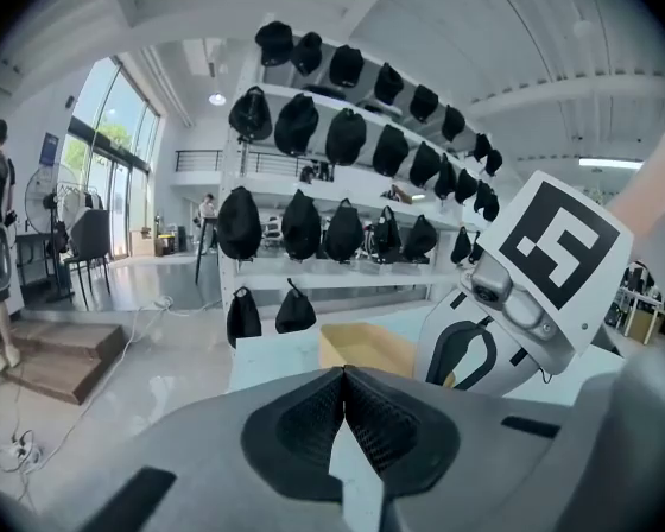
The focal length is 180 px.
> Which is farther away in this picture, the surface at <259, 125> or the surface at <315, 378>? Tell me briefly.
The surface at <259, 125>, by depth.
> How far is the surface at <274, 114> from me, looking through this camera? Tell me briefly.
It's roughly 63.8 cm from the lens.
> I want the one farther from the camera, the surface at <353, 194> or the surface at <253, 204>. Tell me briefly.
The surface at <353, 194> sits farther back.
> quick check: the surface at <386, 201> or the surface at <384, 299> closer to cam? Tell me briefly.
The surface at <386, 201> is closer to the camera.
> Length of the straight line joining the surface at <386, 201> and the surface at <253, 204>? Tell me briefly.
Roughly 57.9 cm.
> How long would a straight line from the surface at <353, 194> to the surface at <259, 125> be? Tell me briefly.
Somewhere around 44.5 cm.
